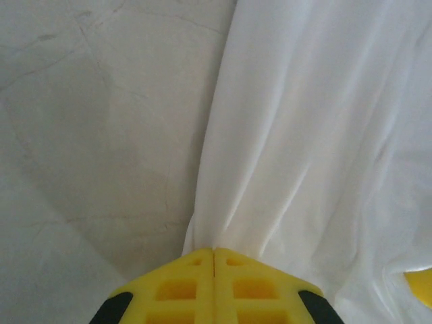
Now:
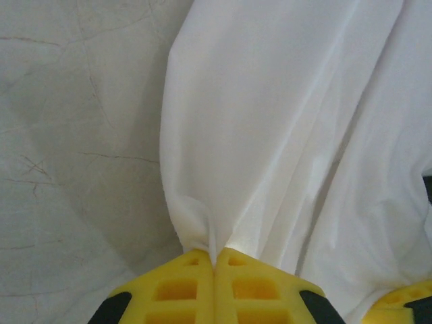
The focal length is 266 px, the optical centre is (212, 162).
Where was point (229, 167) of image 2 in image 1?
[209, 207]
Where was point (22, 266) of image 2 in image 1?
out of view
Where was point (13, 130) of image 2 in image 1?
out of view
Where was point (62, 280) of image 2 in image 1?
out of view
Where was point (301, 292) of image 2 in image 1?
on the gripper
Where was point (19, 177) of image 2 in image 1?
out of view
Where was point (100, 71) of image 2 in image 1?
[26, 127]
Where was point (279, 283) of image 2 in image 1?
on the gripper
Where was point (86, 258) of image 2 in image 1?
out of view
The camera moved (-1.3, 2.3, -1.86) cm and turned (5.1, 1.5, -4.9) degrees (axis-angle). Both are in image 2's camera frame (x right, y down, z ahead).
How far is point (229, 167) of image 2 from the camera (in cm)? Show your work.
Same point in image 1: (209, 207)
Lens distortion: small
Without the rotation = (209, 207) rotated by (-5.1, -1.5, 4.9) degrees = (197, 231)
Shift in y = 231 - 167 = 64 px
Pixels from centre = 231 - 162 = 69 px
Depth = (focal length * move down - pixels from centre * move ahead) / shift = (266 * 2.3 - 69 * (-1.86)) / 64 = (611.8 - (-128.34)) / 64 = 740.14 / 64 = 11.6 cm
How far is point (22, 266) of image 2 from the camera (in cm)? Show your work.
Same point in image 1: out of view, so can't triangulate
Depth ~ 8.7 cm
